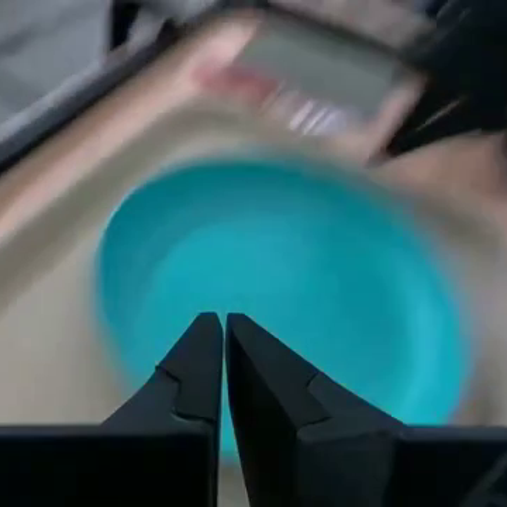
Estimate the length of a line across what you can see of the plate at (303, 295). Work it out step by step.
True size ≈ 25.6 cm
Opposite edges: (98, 259), (457, 307)
Size in the image = √((457 - 98)² + (307 - 259)²) = 362 px
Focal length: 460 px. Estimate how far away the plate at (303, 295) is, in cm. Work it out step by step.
Depth = focal length × true size / size in the image = 460 × 25.6 / 362 = 32.5 cm
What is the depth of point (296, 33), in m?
0.616
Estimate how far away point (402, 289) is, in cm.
33.8
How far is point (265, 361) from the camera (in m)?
0.079
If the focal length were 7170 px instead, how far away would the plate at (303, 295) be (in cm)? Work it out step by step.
Depth = focal length × true size / size in the image = 7170 × 25.6 / 362 = 507.0 cm
